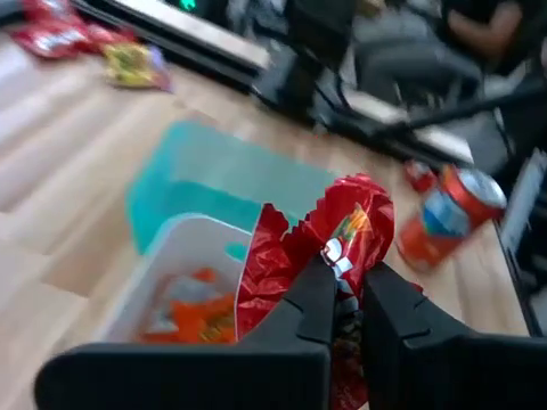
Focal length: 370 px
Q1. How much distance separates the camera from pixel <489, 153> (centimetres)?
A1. 61.9 cm

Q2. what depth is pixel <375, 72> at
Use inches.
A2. 74.1 in

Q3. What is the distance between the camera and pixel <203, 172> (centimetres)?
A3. 40.2 cm

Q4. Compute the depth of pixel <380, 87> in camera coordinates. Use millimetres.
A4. 1921 mm

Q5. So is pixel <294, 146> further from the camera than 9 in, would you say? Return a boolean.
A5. True

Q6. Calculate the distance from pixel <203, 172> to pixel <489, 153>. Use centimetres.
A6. 50.8 cm

